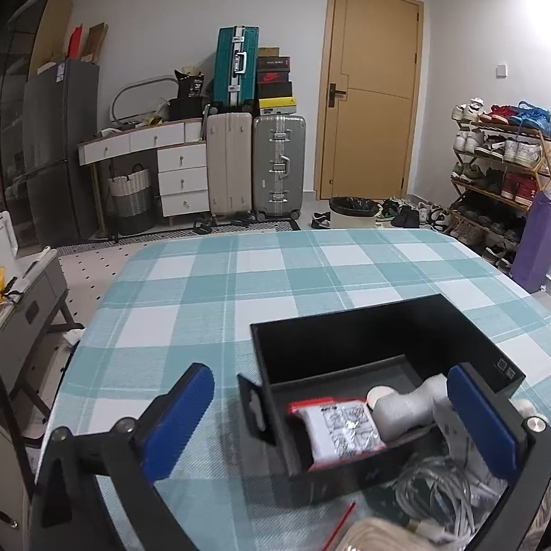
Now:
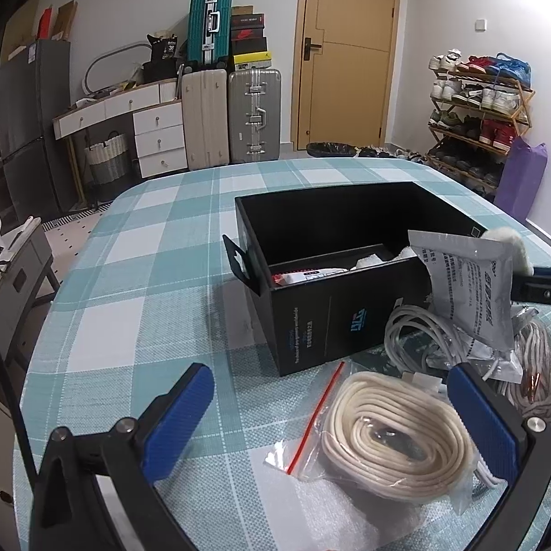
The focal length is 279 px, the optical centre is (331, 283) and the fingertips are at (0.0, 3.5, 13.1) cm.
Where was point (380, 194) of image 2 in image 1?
[403, 311]
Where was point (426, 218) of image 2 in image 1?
[450, 340]
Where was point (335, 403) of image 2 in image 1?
[345, 540]
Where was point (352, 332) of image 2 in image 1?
[365, 480]
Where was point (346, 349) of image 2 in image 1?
[358, 486]
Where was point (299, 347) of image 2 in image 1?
[314, 488]
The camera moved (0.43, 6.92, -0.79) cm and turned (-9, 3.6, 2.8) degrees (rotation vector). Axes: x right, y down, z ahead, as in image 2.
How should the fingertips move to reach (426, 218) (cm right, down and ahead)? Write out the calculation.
Match in image 1: (450, 340)
Lens distortion: too large to triangulate
Depth ≈ 25.4 cm
Right of the camera ≈ 9.2 cm
Down from the camera ≈ -6.3 cm
From the fingertips = (right, down, depth) − fingertips = (9.2, -6.3, 25.4) − (0.0, 3.5, 13.1) = (9.2, -9.8, 12.3) cm
If I closed now, would that point be between the fingertips? no
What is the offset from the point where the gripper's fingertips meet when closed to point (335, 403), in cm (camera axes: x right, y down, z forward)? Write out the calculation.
Match in image 1: (345, 540)
Lens distortion: too large to triangulate
Depth ≈ 12.9 cm
Right of the camera ≈ 0.2 cm
Down from the camera ≈ 5.9 cm
From the fingertips = (right, down, depth) − fingertips = (0.2, 5.9, 12.9) − (0.0, 3.5, 13.1) = (0.2, 2.4, -0.2) cm
If I closed now, would that point be between the fingertips? no
